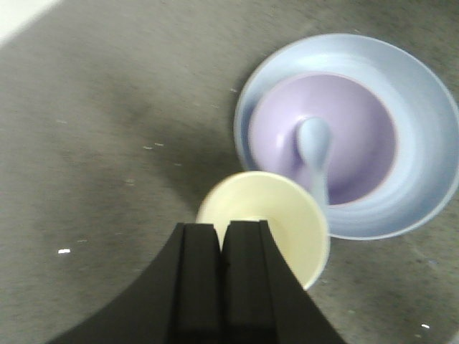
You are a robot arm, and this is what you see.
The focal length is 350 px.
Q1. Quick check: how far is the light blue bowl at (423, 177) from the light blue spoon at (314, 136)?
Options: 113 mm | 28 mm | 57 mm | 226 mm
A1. 113 mm

